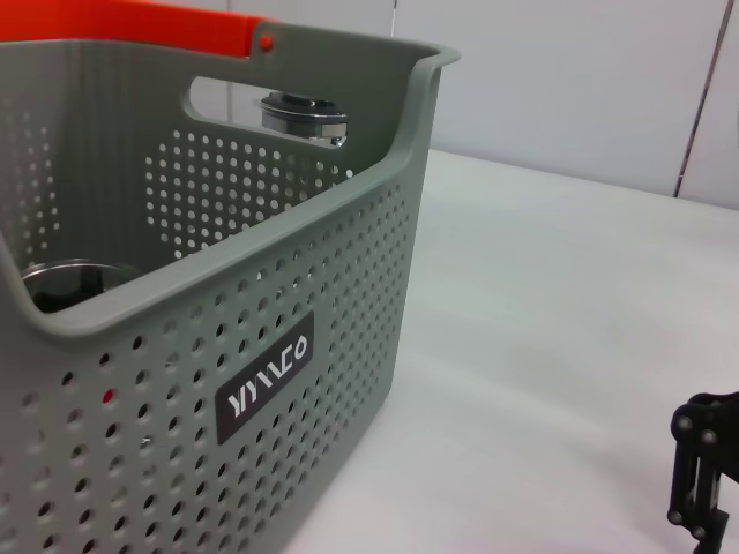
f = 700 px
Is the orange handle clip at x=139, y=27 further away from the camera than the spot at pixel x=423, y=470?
Yep.

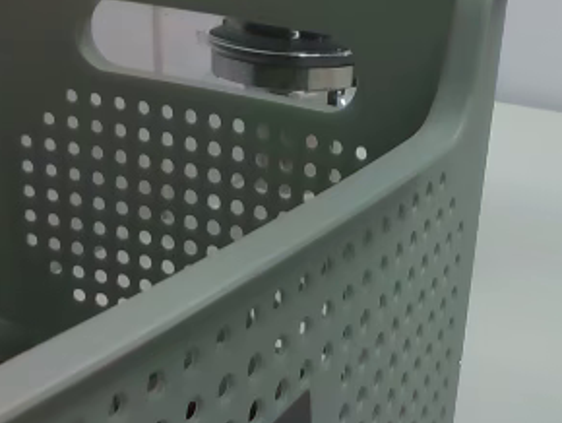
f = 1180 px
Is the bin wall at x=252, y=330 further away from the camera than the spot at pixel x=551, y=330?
Nope.

